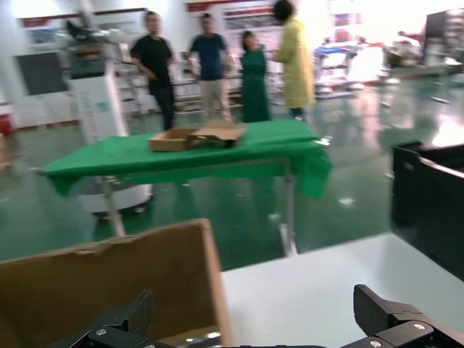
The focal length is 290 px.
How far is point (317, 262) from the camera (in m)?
0.475
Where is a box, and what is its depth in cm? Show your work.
Position in the image: (225, 133)
Endpoints: (149, 139), (243, 132)
Size in pixels = √((243 - 149)² + (139 - 132)²) = 94 px
True size ≈ 40.6 cm
Depth = focal length × true size / size in pixels = 290 × 40.6 / 94 = 125.3 cm
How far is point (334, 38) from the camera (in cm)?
597.6
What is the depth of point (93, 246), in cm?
31.2
